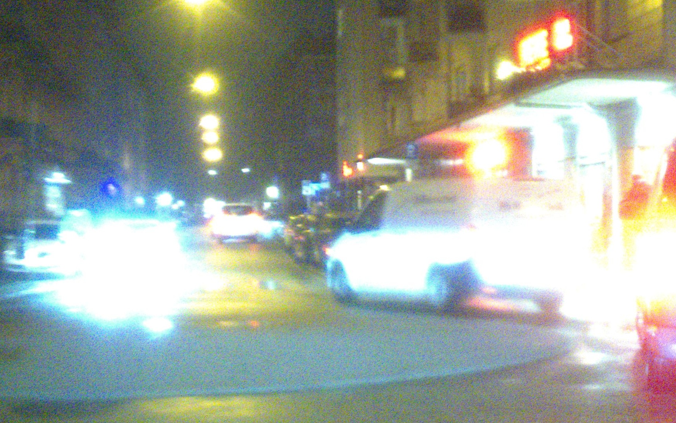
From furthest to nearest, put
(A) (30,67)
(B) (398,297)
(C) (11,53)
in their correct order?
1. (A) (30,67)
2. (C) (11,53)
3. (B) (398,297)

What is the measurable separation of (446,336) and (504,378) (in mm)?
2799

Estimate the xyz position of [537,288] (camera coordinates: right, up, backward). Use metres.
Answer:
(2.53, -0.98, -17.04)

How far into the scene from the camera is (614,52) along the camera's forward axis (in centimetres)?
2627

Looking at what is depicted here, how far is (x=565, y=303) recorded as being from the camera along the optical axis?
676 inches

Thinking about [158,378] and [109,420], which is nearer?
[109,420]

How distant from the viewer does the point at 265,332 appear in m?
13.9

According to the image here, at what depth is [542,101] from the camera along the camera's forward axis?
27088 mm

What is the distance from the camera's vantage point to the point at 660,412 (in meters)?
9.19

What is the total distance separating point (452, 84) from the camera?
45053 mm

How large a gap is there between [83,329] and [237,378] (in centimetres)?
442

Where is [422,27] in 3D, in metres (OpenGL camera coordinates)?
(3.32, 7.22, -52.85)

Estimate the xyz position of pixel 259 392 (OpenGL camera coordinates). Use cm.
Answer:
(-60, -137, -1023)

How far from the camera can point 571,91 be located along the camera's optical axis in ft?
81.9

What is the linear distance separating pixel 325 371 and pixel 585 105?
17192mm

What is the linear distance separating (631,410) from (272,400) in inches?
102

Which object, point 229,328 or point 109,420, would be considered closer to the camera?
point 109,420

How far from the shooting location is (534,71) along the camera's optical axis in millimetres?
29720

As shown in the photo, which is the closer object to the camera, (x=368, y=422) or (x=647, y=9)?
(x=368, y=422)

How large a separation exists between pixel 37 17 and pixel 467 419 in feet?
175

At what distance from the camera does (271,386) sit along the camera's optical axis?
1041 centimetres

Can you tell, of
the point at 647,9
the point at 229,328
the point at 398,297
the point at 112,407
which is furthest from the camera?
the point at 647,9

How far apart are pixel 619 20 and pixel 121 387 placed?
1811 centimetres
